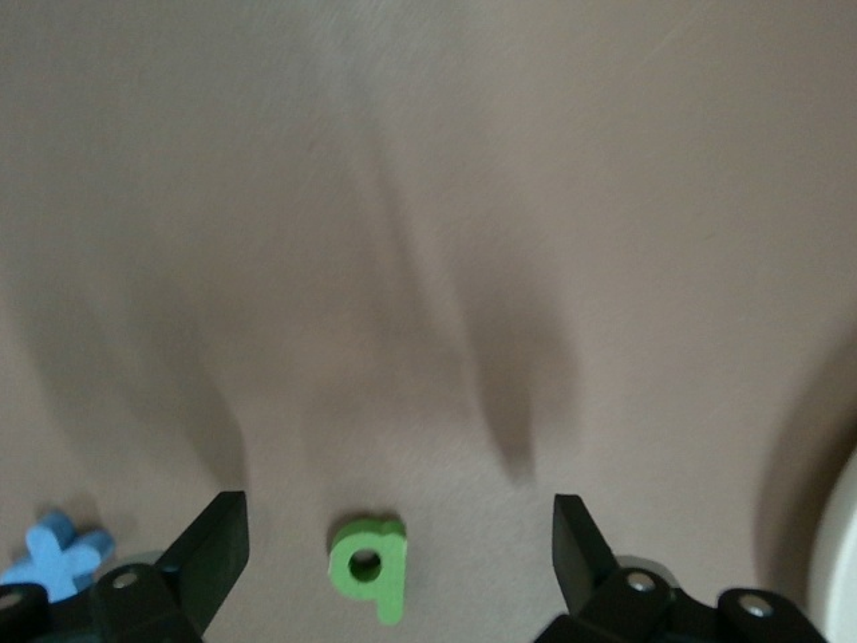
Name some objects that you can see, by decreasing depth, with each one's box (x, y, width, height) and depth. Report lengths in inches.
1. green letter toy: [329, 520, 78, 106]; 6.6 in
2. blue star toy: [0, 512, 115, 91]; 6.1 in

